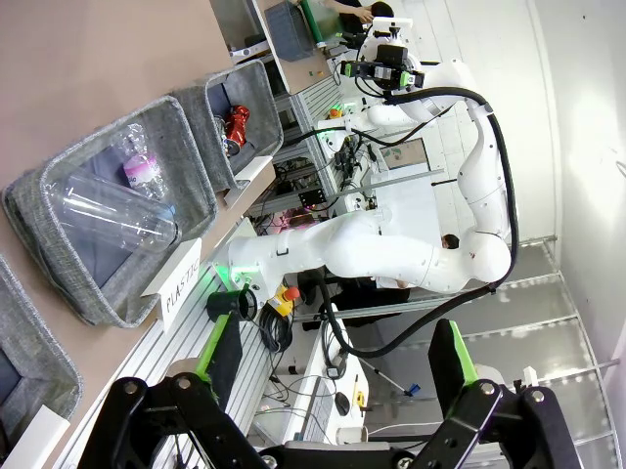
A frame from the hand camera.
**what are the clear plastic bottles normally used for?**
they're normally used for holding drinks like water.

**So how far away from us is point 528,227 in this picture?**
3702 mm.

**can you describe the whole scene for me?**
the view is turned sideways and shows a workspace with grey fabric bins on a brown tabletop, some holding clear bottles and a crushed red can. a white robot arm with a black cable running along it is mounted beside the table, and black gripper fingers with green strips poke in at the edge. behind that there's more equipment, lots of cables and white walls.

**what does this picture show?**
a robot workspace where a white robot arm stands next to a table with grey sorting bins full of recyclables.

